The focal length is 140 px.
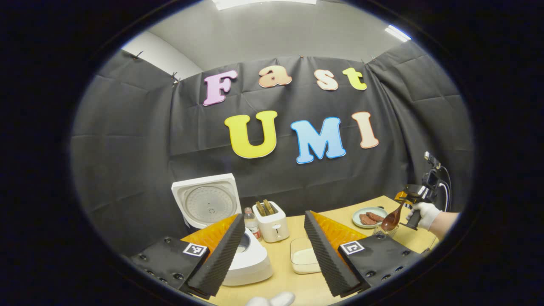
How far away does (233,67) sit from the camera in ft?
3.020

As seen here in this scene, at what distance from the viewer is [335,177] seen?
86.9 centimetres

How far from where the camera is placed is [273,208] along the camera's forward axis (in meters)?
0.687

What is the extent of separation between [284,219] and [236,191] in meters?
0.278

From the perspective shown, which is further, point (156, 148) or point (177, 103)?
point (177, 103)

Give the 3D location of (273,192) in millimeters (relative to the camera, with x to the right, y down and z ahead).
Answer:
(10, 288, 884)

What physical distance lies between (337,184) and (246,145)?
705mm

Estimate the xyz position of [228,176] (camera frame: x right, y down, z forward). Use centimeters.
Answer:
(-16.6, 9.2, 48.7)

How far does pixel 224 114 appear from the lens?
35.09 inches

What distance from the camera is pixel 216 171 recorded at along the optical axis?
2.872 feet

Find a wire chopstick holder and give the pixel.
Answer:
[384,232]

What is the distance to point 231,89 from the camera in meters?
0.902

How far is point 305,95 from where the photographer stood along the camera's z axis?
883 millimetres

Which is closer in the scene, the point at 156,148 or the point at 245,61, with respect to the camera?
the point at 156,148

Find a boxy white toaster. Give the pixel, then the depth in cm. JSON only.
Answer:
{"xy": [274, 220], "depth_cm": 54.6}

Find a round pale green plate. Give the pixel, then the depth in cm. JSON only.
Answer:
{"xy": [361, 211], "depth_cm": 62.9}

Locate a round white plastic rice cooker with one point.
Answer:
(250, 263)

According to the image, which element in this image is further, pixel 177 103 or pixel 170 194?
pixel 177 103

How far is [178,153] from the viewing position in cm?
86.0

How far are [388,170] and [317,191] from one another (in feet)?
2.169

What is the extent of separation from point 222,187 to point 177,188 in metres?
0.175

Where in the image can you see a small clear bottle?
(252, 216)
